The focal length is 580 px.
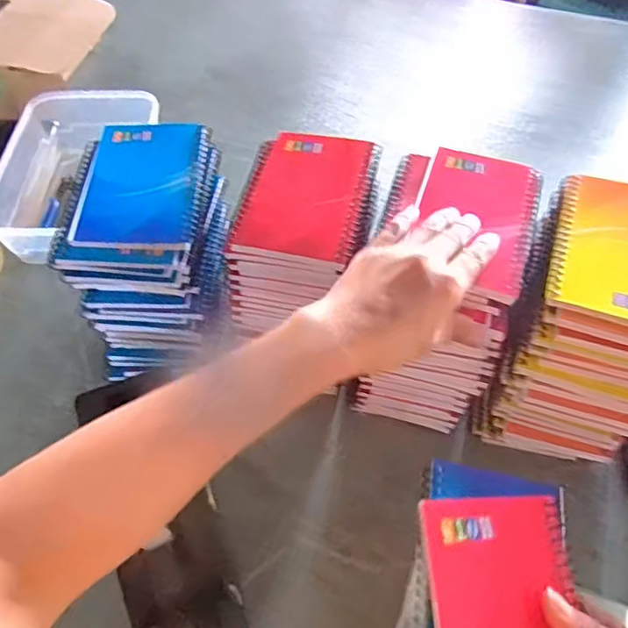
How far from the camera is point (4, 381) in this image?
555 mm

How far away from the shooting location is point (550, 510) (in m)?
0.326

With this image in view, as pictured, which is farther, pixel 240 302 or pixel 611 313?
pixel 240 302

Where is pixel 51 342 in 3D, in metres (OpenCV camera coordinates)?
(-0.256, 0.028, 0.564)

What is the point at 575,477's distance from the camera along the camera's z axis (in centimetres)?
49.3

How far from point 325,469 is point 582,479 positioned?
21.9 cm

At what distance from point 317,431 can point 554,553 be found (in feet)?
0.789

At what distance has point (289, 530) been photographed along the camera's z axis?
0.477 meters

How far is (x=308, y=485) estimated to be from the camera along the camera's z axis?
19.67 inches

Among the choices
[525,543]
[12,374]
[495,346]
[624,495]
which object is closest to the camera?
[525,543]

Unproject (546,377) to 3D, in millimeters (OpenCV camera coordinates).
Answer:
(159, 43, 395)

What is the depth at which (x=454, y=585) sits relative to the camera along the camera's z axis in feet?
0.981

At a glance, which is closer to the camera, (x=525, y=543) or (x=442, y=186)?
(x=525, y=543)

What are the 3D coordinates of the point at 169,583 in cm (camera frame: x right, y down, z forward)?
(-9.9, 18.5, 39.7)

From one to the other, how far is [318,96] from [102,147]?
448 millimetres

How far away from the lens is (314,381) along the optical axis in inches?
12.37

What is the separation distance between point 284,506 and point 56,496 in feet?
0.846

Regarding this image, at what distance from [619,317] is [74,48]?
80.3cm

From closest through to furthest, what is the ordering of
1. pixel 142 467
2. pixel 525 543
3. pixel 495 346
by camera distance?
pixel 142 467 → pixel 525 543 → pixel 495 346

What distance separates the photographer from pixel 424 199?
427 mm

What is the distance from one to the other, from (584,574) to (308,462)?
24.0cm

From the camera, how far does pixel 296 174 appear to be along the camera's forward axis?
45.6cm

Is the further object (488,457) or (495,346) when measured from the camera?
(488,457)
